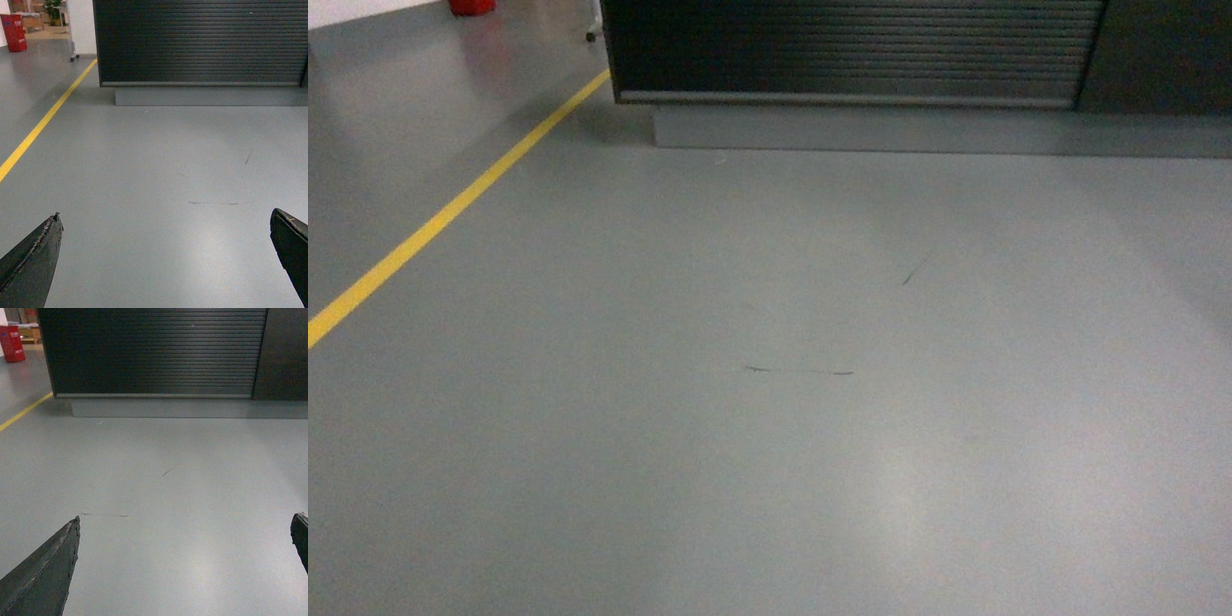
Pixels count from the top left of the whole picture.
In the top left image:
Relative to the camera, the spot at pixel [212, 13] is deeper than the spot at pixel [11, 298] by 1.47 metres.
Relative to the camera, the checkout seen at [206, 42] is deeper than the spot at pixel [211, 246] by 0.80 metres.
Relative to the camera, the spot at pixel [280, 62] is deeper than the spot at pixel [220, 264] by 0.94 metres.
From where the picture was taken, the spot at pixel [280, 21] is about 1.58 metres away.
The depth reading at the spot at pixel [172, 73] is 1.68 metres.
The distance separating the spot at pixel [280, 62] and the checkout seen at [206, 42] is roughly 0.50 metres.
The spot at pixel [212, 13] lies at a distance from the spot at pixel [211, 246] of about 1.34 metres.
